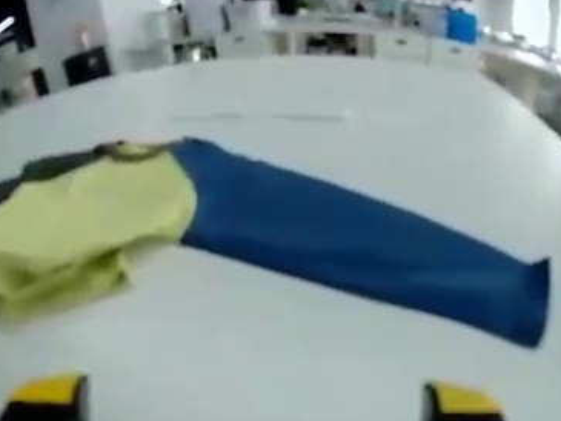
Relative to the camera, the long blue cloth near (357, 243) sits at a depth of 9.8 inches.
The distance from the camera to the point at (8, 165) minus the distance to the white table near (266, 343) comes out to 12.8 inches.
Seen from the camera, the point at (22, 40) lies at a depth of 83.6 inches.
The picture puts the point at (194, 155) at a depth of 15.4 inches.
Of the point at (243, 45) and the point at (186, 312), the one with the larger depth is the point at (243, 45).
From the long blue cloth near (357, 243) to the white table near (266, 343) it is 4.3 inches.
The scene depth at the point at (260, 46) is 88.8 inches.
